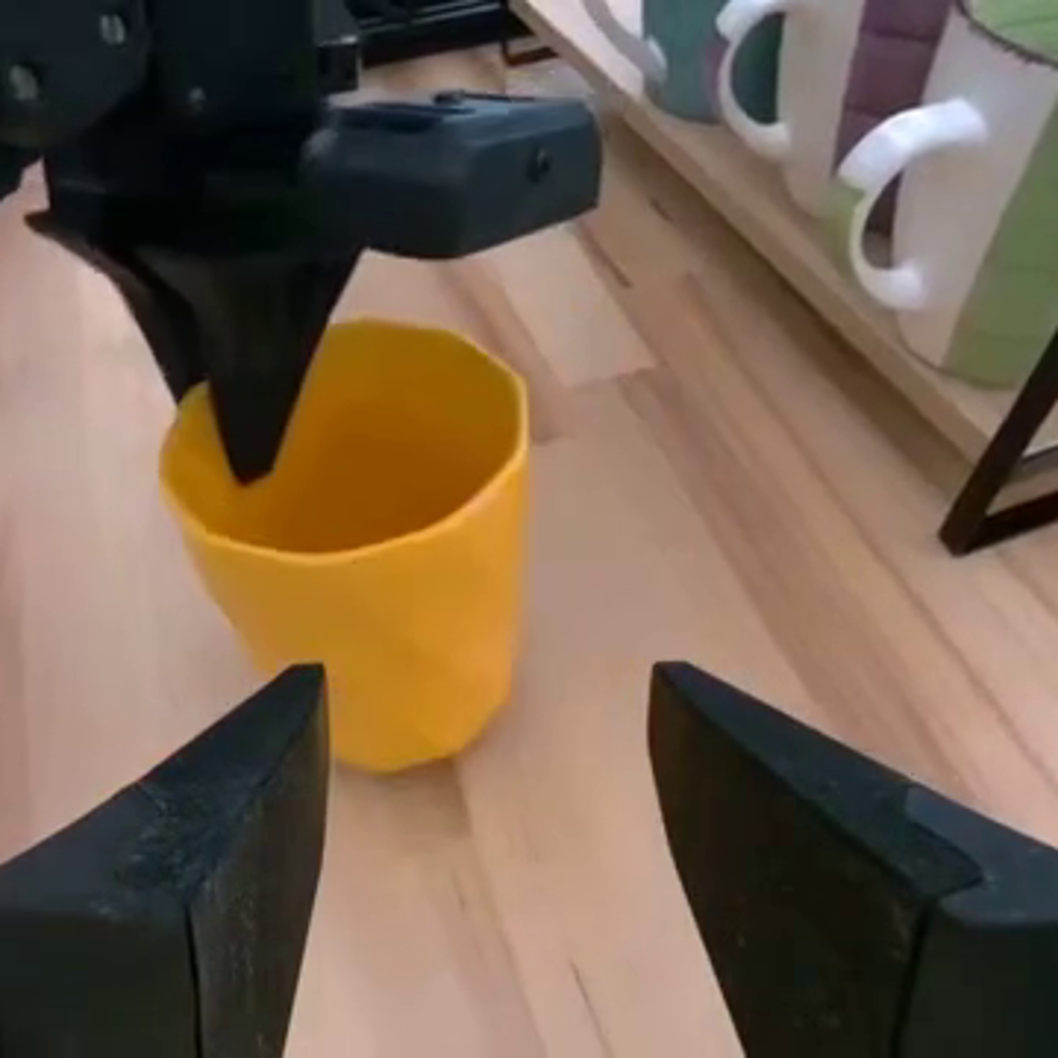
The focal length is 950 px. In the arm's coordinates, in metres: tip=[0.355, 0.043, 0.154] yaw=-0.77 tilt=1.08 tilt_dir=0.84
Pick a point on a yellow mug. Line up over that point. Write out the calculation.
Yellow mug: at (401, 601)
Spot straight below the gripper: (513, 1052)
Gap right in the image: about -0.019 m
Gap up in the image: about 0.070 m
Image right, in the arm's axes = (cos(yaw), sin(yaw)) = (cos(-0.77), sin(-0.77)) = (0.718, -0.696)
Image up, in the arm's axes = (-sin(yaw), cos(yaw)) = (0.696, 0.718)
Move = gap right * image right + gap up * image up = -0.019 * (0.718, -0.696) + 0.070 * (0.696, 0.718) = (0.035, 0.063) m
Target = tip + move = (0.355, 0.043) + (0.035, 0.063) = (0.390, 0.106) m
Distance to move = sqrt(0.035^2 + 0.063^2) = 0.072 m
Lined up before moving (within 0.02 m)? 0.072 >= 0.02, so no
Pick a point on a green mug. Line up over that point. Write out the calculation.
Green mug: at (1021, 157)
Spot straight below the gripper: (513, 1052)
Gap right in the image: about 0.143 m
Gap up in the image: about 0.174 m
Image right, in the arm's axes = (cos(yaw), sin(yaw)) = (cos(-0.77), sin(-0.77)) = (0.718, -0.696)
Image up, in the arm's axes = (-sin(yaw), cos(yaw)) = (0.696, 0.718)
Move = gap right * image right + gap up * image up = 0.143 * (0.718, -0.696) + 0.174 * (0.696, 0.718) = (0.224, 0.025) m
Target = tip + move = (0.355, 0.043) + (0.224, 0.025) = (0.579, 0.068) m
Distance to move = sqrt(0.224^2 + 0.025^2) = 0.225 m
Lined up before moving (within 0.02 m)? 0.225 >= 0.02, so no
